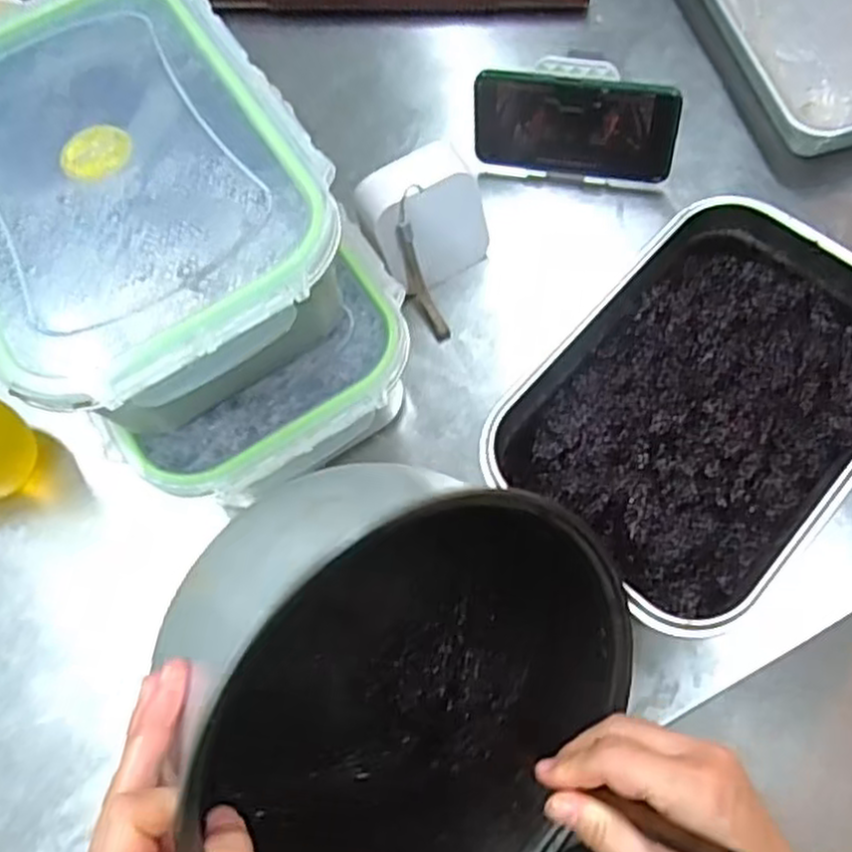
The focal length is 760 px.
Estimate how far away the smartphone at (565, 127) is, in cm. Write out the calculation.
Edges: (474, 115), (677, 136)
Physical size across the line of sight ~ 16.6 cm
Size in pixels = sqrt((677 - 474)**2 + (136 - 115)**2) = 204 px
Distance from the camera = focal length * physical size / size in pixels = 760 * 16.6 / 204 = 61.8 cm
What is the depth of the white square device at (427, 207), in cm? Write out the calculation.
Edges: (395, 160), (455, 276)
Physical size across the line of sight ~ 10.1 cm
Size in pixels = sqrt((455 - 395)**2 + (276 - 160)**2) = 131 px
Distance from the camera = focal length * physical size / size in pixels = 760 * 10.1 / 131 = 58.6 cm
